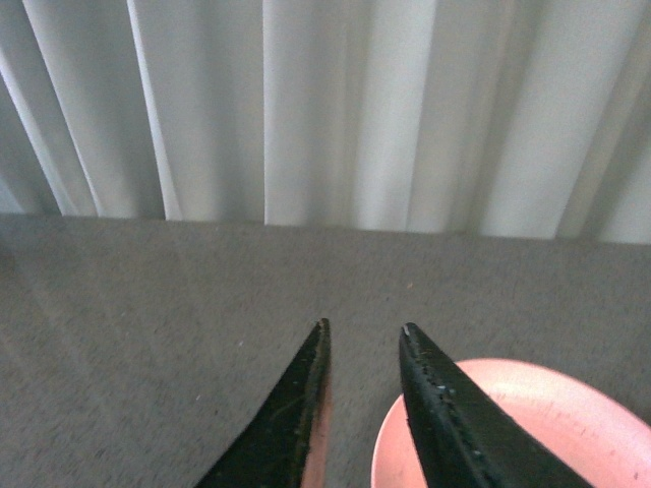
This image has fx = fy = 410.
Relative to the camera, is the surface at (563, 102) farther off than the surface at (146, 116)? True or false? false
how far away is the white curtain seen at (327, 101) from the camera in this shot
Answer in inches. Digits only. 20.1
Distance of the surface at (247, 119) from the lens in inches? Digits only. 21.3
What depth does the camera see the surface at (105, 118) at in inches? Digits only. 21.1
What's the distance between the white curtain seen at (327, 101) and the surface at (331, 193) in inches? Digits only. 5.4
depth from camera for the surface at (434, 321)
Answer in inches. Digits only. 17.4
